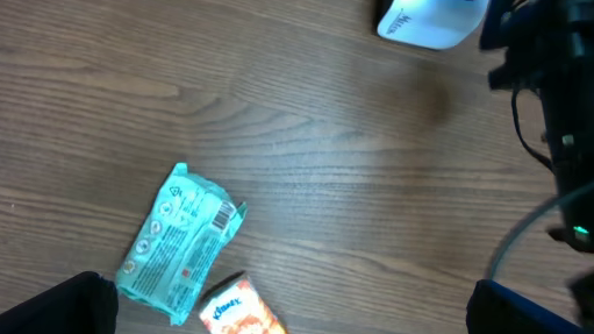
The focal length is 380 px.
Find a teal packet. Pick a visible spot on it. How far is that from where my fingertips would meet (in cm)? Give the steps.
Where the fingertips would meet: at (284, 296), depth: about 9.5 cm
Teal packet: at (173, 247), depth: about 32.6 cm
Ahead = object depth - fingertip depth = 32.6 - 9.5 = 23.1 cm
Right of the fingertips: about -9.8 cm
Down from the fingertips: about 3.9 cm
Total distance = sqrt(ahead^2 + right^2 + down^2) = sqrt(23.1^2 + (-9.8)^2 + 3.9^2) = 25.4 cm
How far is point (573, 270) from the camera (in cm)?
41.8
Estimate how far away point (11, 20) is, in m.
0.335
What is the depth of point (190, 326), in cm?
34.7
